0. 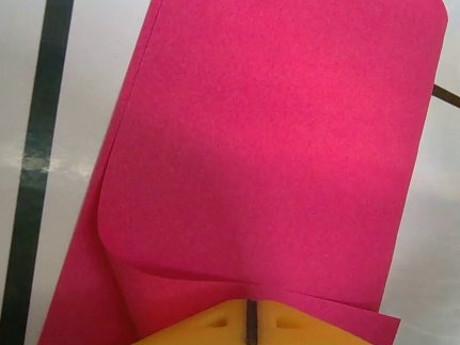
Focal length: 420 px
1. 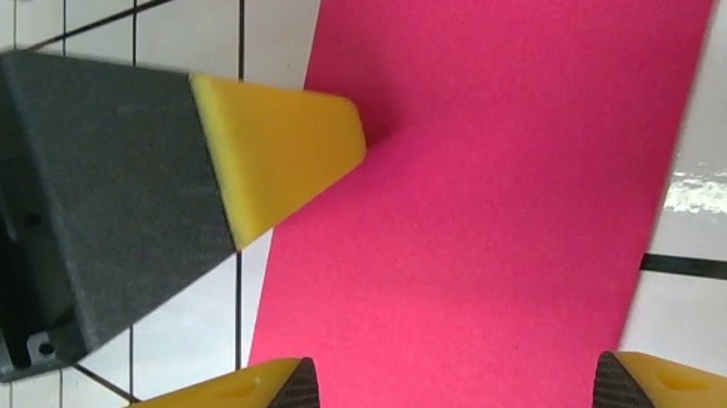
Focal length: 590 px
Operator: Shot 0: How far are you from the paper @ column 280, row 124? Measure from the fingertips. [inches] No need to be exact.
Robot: 2
